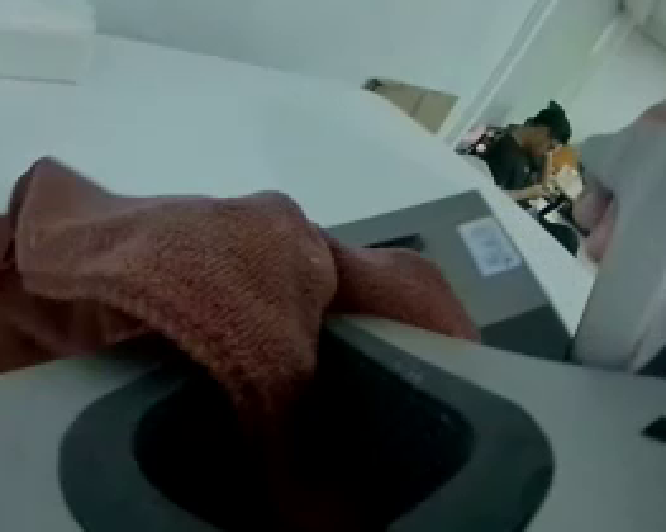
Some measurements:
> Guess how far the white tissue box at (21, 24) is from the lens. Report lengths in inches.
Roughly 6.5 inches.
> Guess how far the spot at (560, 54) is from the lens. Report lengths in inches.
Roughly 91.8 inches.
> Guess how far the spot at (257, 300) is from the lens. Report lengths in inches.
Roughly 3.6 inches.
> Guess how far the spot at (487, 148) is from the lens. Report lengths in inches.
Roughly 86.2 inches.
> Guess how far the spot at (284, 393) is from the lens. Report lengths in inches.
Roughly 3.7 inches.
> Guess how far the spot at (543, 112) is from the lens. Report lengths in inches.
Roughly 80.5 inches.
